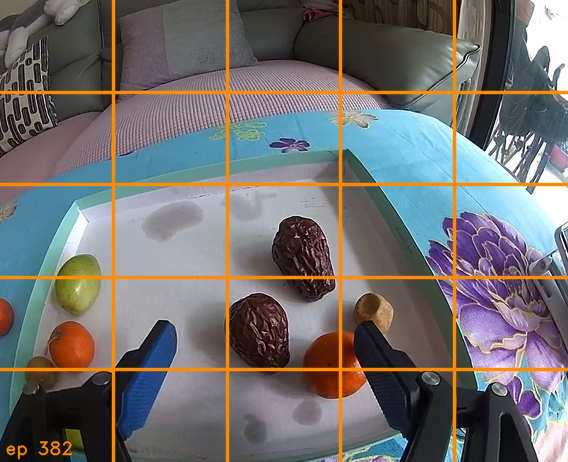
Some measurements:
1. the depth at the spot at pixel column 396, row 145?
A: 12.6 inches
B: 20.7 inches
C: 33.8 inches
A: 12.6 inches
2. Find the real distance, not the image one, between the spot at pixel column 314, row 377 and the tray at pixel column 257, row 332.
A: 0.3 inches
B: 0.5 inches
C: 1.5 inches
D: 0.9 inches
C: 1.5 inches
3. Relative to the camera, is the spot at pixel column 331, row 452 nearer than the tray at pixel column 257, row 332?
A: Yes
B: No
A: Yes
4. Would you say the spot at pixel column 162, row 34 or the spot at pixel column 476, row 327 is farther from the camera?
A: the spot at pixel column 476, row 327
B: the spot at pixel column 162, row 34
B: the spot at pixel column 162, row 34
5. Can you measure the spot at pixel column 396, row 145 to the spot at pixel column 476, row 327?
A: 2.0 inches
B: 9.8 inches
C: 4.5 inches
B: 9.8 inches
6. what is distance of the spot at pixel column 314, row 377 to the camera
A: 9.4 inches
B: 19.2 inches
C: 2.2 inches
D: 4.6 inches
D: 4.6 inches
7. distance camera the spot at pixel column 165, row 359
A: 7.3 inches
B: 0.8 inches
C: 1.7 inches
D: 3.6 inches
D: 3.6 inches
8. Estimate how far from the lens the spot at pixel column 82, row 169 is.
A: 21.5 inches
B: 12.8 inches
B: 12.8 inches
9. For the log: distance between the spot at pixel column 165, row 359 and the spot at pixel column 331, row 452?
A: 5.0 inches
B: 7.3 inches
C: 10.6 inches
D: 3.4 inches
D: 3.4 inches
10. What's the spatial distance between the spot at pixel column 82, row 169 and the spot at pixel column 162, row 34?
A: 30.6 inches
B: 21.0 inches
B: 21.0 inches
